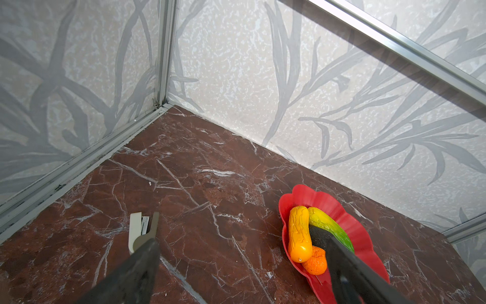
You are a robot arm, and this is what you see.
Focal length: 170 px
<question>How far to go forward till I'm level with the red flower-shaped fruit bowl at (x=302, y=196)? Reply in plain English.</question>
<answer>Roughly 283mm ahead of the tips.</answer>
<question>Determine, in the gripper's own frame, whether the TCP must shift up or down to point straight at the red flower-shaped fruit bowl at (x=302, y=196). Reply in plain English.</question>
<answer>Shift down.</answer>
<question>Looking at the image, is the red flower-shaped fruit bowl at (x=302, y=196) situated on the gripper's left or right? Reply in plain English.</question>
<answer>right</answer>
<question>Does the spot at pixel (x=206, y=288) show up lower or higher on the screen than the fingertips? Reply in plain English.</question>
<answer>In the image, the spot at pixel (x=206, y=288) appears lower than the fingertips.</answer>
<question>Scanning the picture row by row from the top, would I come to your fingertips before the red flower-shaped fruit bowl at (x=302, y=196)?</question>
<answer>No.</answer>
